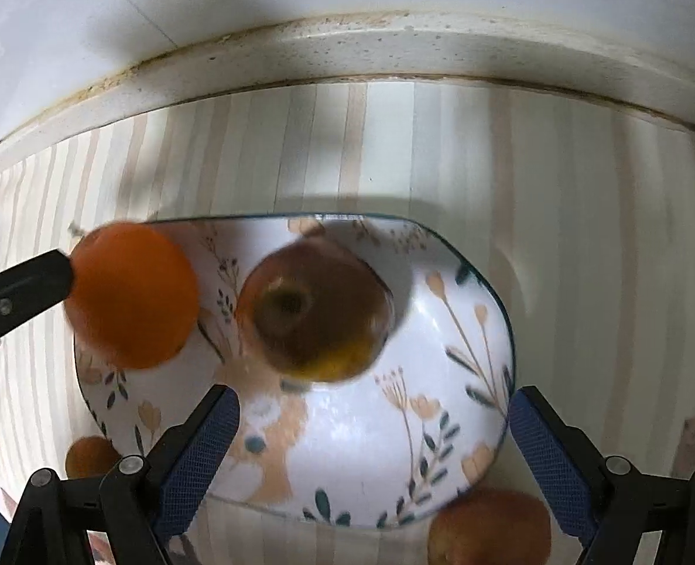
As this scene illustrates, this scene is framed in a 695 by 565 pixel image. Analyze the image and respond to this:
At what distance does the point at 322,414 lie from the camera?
0.181 metres

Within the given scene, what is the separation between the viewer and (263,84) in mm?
211

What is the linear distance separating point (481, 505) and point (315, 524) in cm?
10.7

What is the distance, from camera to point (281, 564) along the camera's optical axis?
0.618 feet

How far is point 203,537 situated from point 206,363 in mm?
141

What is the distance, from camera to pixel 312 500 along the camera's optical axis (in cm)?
16.5

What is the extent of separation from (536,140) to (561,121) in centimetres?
2.3

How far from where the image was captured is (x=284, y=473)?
0.178m

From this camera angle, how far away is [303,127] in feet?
0.662

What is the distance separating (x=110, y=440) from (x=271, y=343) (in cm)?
16.6

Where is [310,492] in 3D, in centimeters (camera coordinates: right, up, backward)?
(-2.1, -11.1, -16.9)

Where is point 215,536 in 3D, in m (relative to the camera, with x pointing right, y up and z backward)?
(-0.099, -0.180, -0.199)

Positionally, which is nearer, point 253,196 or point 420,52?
point 420,52

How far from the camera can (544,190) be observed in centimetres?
17.2

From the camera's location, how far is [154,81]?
0.631ft

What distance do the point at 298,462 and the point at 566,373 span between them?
154mm

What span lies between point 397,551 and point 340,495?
6.3 centimetres

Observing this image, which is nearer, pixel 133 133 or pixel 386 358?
pixel 386 358

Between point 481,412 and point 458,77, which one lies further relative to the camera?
point 458,77

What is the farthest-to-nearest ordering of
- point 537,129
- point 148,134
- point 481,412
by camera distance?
point 148,134 → point 537,129 → point 481,412

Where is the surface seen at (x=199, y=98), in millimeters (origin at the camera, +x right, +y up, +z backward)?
(-109, 133, -224)

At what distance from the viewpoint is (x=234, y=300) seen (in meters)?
0.195

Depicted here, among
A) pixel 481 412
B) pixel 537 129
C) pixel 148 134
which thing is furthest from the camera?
pixel 148 134
